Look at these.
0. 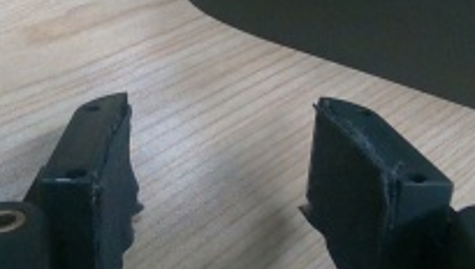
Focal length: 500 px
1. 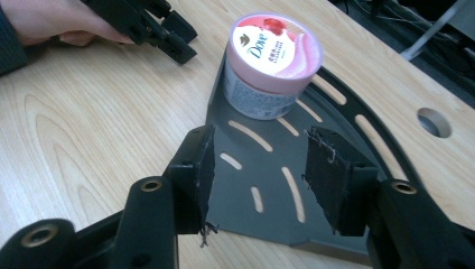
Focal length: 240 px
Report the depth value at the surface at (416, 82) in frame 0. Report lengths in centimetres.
I'd say 14.6 cm.
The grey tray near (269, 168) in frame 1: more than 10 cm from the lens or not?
yes
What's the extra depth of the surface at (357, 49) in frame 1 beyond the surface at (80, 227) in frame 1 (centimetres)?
About 19.1 cm.
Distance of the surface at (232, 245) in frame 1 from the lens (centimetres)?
20.6 cm.
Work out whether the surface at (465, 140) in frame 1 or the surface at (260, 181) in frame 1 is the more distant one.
The surface at (465, 140) in frame 1 is more distant.
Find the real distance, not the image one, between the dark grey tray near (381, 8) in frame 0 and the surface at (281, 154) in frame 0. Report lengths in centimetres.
roughly 4.3 cm
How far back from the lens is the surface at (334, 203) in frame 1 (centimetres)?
Somewhere near 8.2 cm.
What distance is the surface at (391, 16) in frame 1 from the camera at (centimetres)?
Approximately 161.7 cm.
